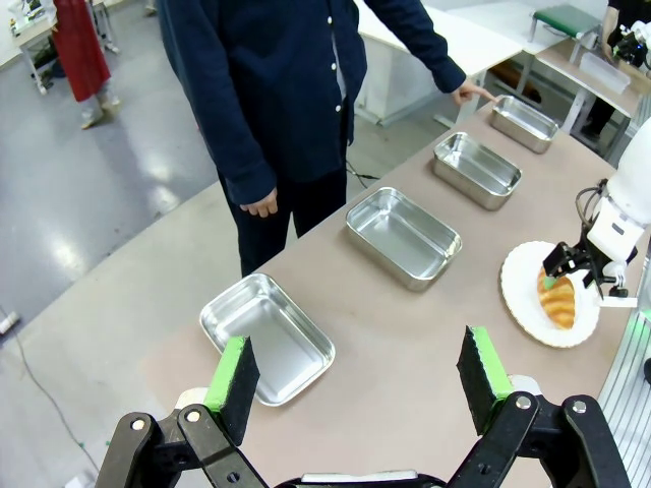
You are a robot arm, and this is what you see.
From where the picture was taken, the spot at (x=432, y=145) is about 33.8 in away.
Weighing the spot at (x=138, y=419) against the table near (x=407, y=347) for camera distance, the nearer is the spot at (x=138, y=419).
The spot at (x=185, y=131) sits 90.9 in from the camera.
